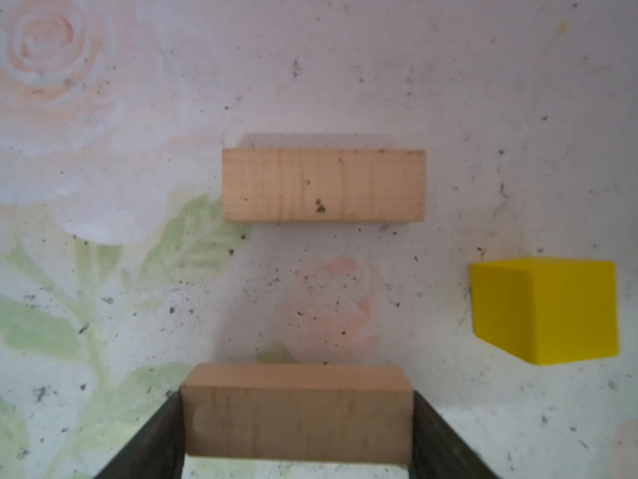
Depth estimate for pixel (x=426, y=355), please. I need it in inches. Maybe 4.7 in.
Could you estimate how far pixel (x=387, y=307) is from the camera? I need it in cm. I'd say 11.6 cm.
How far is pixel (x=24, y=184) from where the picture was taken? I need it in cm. The camera is 9.8 cm from pixel (x=24, y=184).
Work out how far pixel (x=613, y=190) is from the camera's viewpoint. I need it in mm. Around 130 mm.
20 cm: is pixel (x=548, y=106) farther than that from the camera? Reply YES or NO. NO.
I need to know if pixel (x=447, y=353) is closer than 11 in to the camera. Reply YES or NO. YES.
